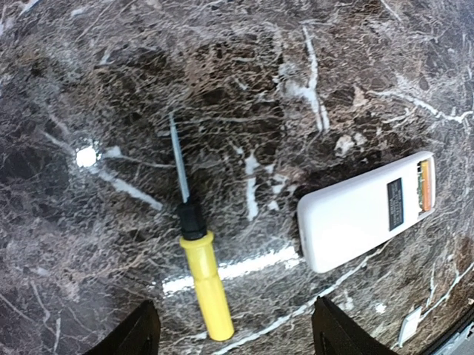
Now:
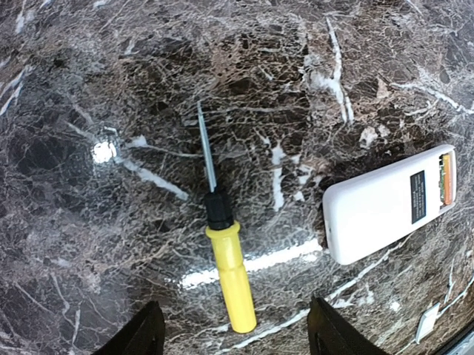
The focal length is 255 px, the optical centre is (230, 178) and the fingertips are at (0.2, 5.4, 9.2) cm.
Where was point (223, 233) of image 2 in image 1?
[196, 243]
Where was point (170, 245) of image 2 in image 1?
[146, 255]
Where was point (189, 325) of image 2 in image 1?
[168, 333]
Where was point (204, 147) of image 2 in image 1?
[177, 158]
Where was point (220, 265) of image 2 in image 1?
[194, 275]
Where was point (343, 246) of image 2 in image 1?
[318, 255]
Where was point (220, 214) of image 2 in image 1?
[193, 224]
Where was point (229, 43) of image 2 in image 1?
[204, 52]
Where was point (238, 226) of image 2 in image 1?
[212, 236]
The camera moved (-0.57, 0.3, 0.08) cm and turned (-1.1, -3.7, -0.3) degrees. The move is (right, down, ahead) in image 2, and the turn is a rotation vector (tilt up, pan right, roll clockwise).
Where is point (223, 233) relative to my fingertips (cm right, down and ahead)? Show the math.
Same point in image 1: (196, 243)
Lens distortion: small
With the camera's turn undone = (196, 243) rotated by (1.1, 3.7, 0.3) degrees = (212, 237)
Disparity in x = 212 - 223 = -11 px
Pixels from centre = 212 - 230 = -18 px
Depth = (focal length × move right - pixels from centre × move ahead) / disparity = (255 × (-0.57) - (-18) × 0.08) / (-11) = (-145.35 - (-1.44)) / (-11) = -143.91 / (-11) = 13.1 cm
Right of the camera = (x - centre x) × depth / focal length = (223 - 230) × 13.1 / 255 = -0.4 cm
Down from the camera = (y - centre y) × depth / focal length = (233 - 178) × 13.1 / 255 = 2.8 cm
Offset = (right, down, depth) - fingertips = (-0.4, 2.8, 13.1) - (0.2, 5.4, 9.2) = (-0.6, -2.6, 3.9) cm
If I closed now, would that point be between the fingertips? no
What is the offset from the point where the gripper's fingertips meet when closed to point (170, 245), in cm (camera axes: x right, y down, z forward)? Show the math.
Same point in image 1: (146, 255)
Lens distortion: small
With the camera's turn undone = (146, 255) rotated by (1.1, 3.7, 0.3) degrees = (164, 248)
Disparity in x = 164 - 170 = -6 px, too small to triangulate
Depth ≈ 14.7 cm
Right of the camera ≈ -3.6 cm
Down from the camera ≈ 4.1 cm
Offset = (right, down, depth) - fingertips = (-3.6, 4.1, 14.7) - (0.2, 5.4, 9.2) = (-3.8, -1.3, 5.5) cm
If I closed now, would that point be between the fingertips? no
